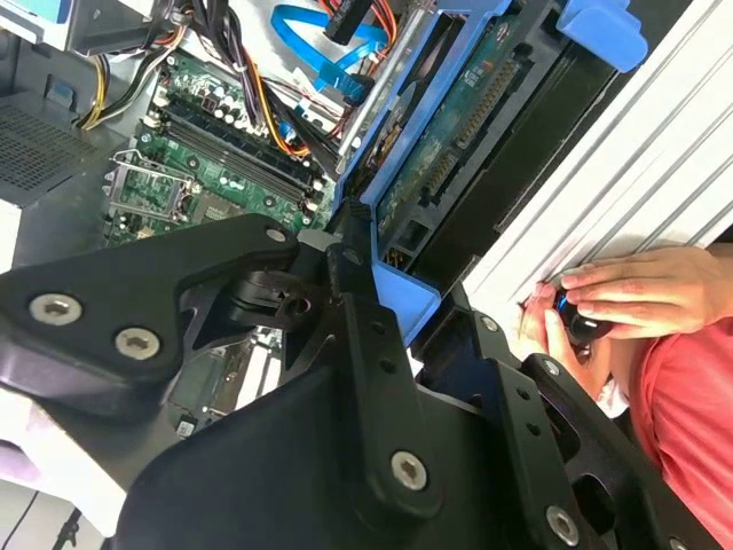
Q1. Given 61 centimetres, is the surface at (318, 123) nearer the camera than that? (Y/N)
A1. Y

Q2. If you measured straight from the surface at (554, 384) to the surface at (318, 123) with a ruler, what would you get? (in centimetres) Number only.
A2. 28.7

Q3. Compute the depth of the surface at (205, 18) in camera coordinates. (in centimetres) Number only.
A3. 28.7

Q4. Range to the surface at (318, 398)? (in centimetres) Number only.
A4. 7.7

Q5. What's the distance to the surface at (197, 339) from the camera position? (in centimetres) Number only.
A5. 9.6

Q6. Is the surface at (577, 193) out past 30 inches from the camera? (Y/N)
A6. N

